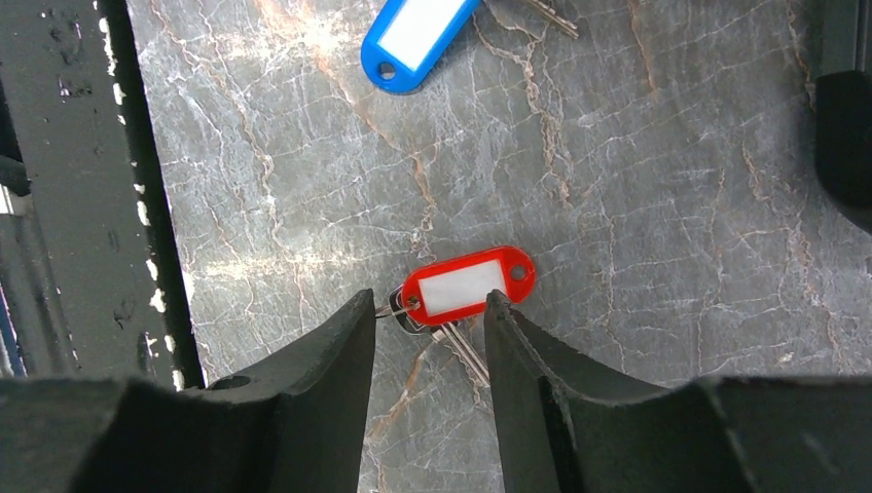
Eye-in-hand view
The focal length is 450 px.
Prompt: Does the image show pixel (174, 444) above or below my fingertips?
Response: Pixel (174, 444) appears below the fingertips in the image.

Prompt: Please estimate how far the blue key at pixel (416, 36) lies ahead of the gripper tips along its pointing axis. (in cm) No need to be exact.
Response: About 6cm.

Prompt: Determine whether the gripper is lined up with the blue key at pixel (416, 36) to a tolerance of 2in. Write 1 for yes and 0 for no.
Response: 0

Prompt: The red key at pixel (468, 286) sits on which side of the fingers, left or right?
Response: Looks like right.

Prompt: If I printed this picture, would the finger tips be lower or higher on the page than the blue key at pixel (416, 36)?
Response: In the picture, the finger tips appear lower than the blue key at pixel (416, 36).

